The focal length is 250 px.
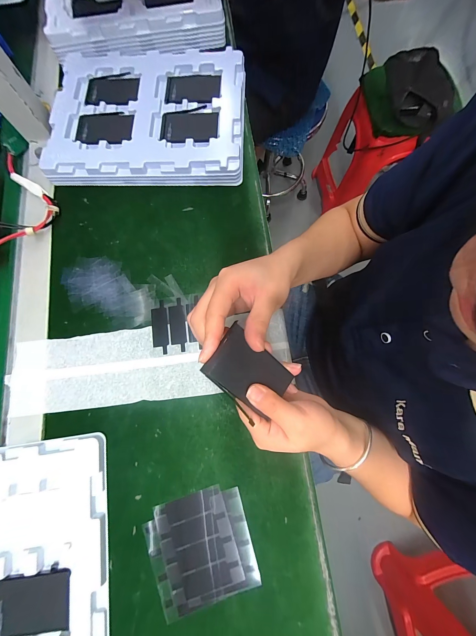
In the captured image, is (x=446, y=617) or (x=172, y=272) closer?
(x=172, y=272)

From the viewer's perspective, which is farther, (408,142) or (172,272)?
(408,142)

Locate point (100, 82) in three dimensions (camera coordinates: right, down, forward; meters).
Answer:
(-0.205, -0.351, 0.368)

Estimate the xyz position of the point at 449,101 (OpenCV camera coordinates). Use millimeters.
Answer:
(589, -602, 686)

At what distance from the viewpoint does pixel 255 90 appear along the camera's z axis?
66.9 cm

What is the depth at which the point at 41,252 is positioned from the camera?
1.090 feet

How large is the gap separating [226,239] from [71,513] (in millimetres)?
362

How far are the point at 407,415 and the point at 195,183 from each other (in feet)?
1.249

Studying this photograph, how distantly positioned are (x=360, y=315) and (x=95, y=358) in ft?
1.085

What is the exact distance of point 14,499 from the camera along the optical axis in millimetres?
266

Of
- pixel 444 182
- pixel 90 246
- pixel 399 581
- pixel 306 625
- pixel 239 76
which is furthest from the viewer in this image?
pixel 399 581

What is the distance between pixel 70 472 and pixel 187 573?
0.162 m

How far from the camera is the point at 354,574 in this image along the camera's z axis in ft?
3.299

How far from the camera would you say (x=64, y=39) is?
14.94 inches

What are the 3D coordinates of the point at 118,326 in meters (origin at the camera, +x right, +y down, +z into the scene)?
(-0.152, 0.010, 0.314)

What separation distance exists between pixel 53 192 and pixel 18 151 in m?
0.091

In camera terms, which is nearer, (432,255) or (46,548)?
(432,255)

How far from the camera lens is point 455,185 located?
200mm

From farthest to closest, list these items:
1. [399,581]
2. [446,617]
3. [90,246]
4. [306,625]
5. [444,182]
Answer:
[399,581] → [446,617] → [90,246] → [306,625] → [444,182]

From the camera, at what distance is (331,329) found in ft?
1.290

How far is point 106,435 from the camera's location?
11.20 inches

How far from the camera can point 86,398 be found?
29.6 centimetres

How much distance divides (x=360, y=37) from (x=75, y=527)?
83.01 inches
